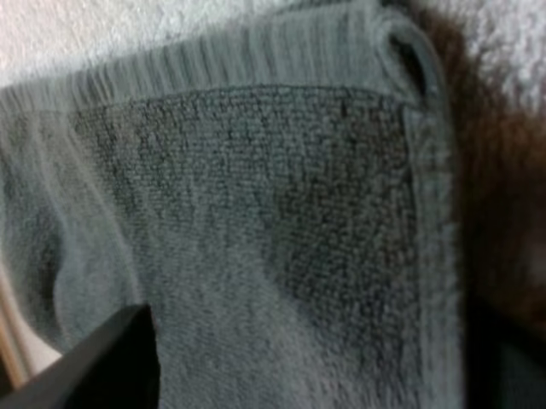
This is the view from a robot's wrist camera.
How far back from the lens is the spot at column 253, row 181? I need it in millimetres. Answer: Depth: 138 mm.
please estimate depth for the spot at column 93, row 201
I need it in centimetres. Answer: Looks like 20.3 cm.
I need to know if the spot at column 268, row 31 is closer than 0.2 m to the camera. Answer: Yes
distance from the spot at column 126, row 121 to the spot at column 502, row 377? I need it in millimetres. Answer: Around 130 mm.
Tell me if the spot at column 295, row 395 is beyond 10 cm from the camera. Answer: Yes
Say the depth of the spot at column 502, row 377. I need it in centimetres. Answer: Close to 9.0 cm.
